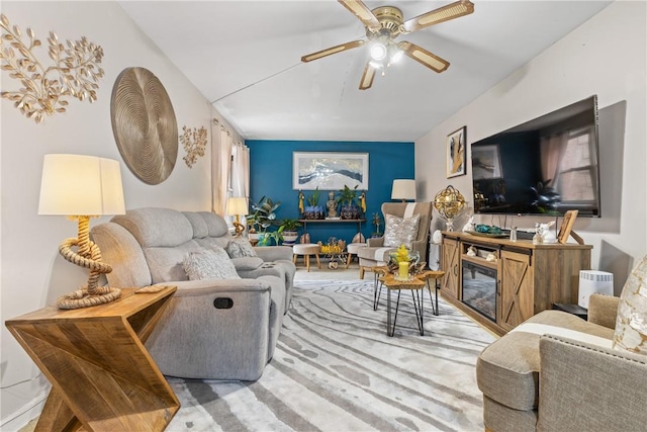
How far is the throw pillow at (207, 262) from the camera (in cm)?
205.2
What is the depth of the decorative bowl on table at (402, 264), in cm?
267.4
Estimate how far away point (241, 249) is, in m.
3.002
